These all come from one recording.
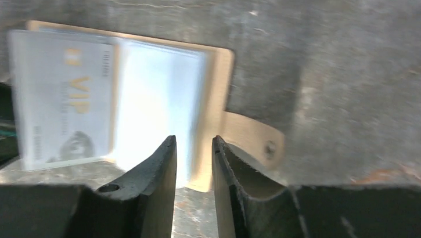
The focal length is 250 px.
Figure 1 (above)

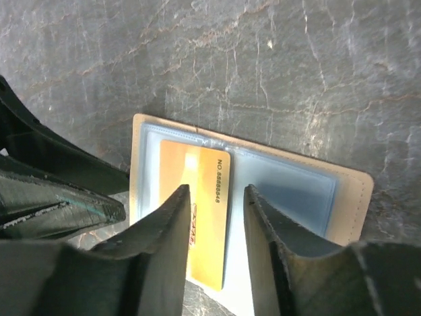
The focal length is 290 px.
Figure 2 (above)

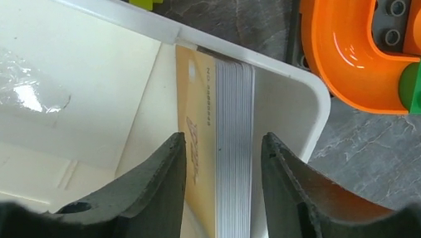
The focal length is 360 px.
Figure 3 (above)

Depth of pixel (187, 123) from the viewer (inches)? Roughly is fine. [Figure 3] The distance between the lens and pixel (187, 123) is 7 in.
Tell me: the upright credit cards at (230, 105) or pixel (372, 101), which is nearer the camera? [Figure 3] When the upright credit cards at (230, 105) and pixel (372, 101) are compared by distance to the camera, the closer is the upright credit cards at (230, 105).
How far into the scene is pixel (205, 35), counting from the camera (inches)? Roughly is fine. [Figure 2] The camera depth at pixel (205, 35) is 7 in.
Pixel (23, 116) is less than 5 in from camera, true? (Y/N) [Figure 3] N
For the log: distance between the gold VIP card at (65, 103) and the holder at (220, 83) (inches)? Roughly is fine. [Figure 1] distance from the gold VIP card at (65, 103) to the holder at (220, 83) is roughly 4 in
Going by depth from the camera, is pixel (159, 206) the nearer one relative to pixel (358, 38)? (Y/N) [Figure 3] Y
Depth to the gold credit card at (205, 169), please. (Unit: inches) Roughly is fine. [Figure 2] In camera coordinates, the gold credit card at (205, 169) has a depth of 7 in.
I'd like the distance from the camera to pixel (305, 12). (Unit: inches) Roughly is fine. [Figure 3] The camera sees pixel (305, 12) at a depth of 7 in.
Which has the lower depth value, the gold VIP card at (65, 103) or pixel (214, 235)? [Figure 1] Between the gold VIP card at (65, 103) and pixel (214, 235), the one that comes first in depth is the gold VIP card at (65, 103).
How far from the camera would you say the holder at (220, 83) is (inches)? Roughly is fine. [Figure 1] The photo places the holder at (220, 83) at a depth of 6 in.
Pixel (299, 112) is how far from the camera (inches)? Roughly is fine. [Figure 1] The depth of pixel (299, 112) is 6 in.
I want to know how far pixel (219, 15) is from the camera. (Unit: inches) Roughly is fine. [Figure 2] The camera is separated from pixel (219, 15) by 6 in.
